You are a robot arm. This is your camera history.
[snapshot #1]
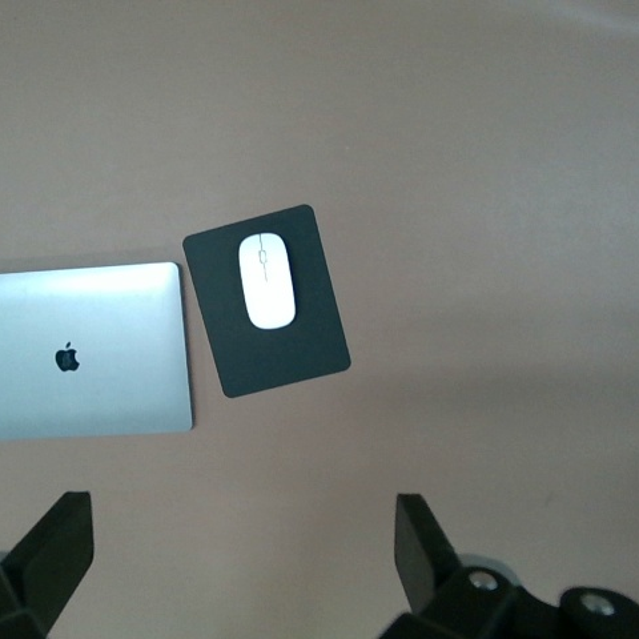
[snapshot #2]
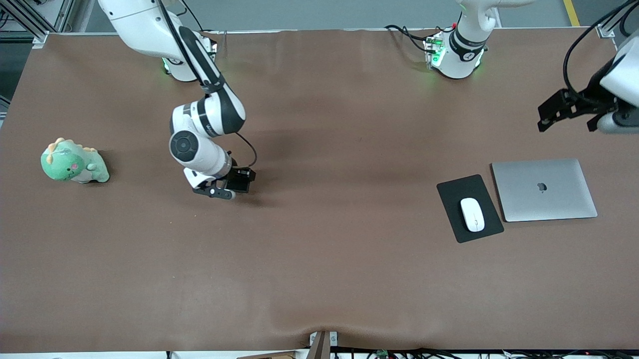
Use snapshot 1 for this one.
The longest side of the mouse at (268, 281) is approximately 0.112m.
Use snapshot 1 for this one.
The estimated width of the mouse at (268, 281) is 0.057m.
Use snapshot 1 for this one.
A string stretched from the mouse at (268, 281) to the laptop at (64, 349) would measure 0.270m.
